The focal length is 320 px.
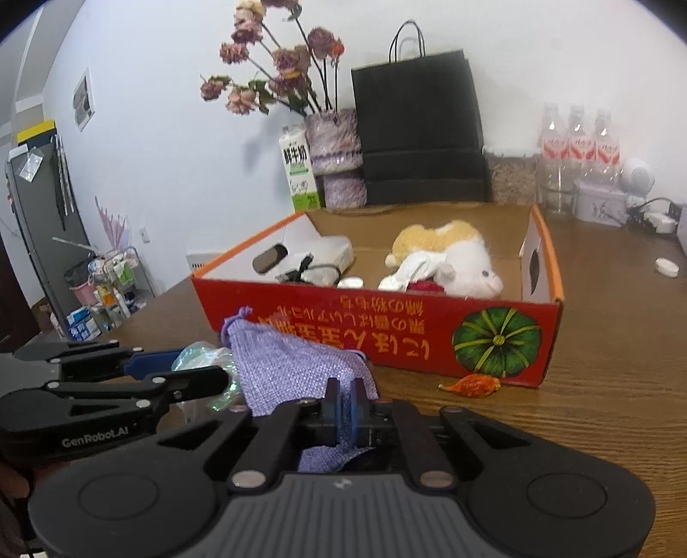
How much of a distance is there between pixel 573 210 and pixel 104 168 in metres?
2.174

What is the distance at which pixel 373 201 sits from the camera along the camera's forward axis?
678mm

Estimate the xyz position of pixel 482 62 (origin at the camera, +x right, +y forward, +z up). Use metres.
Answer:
(0.295, 0.483, 0.532)

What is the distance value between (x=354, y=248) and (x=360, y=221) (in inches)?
1.73

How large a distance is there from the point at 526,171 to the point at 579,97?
0.810 ft

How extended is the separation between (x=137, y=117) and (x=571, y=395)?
1.677 m

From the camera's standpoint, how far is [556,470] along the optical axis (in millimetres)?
51

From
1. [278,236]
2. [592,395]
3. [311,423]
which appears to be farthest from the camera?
[278,236]

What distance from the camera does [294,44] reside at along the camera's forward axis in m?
0.630

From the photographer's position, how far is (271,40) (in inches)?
25.30

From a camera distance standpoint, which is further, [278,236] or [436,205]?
[278,236]

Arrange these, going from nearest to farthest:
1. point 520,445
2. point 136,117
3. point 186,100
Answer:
point 520,445, point 186,100, point 136,117

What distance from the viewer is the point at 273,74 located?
0.708m

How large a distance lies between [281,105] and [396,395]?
868 millimetres

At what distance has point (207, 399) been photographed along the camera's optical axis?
0.181m

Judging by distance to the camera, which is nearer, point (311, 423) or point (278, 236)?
point (311, 423)

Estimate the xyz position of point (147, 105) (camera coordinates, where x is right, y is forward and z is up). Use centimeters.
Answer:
(-85.3, 96.7, 88.4)

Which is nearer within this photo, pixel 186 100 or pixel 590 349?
pixel 590 349

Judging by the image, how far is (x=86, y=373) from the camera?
15.5cm

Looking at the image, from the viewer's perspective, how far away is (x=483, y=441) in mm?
68

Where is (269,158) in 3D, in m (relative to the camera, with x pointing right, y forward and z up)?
(-0.228, 0.876, 0.462)

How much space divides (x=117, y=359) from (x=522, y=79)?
0.795 meters

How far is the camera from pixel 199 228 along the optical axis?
120.3 centimetres
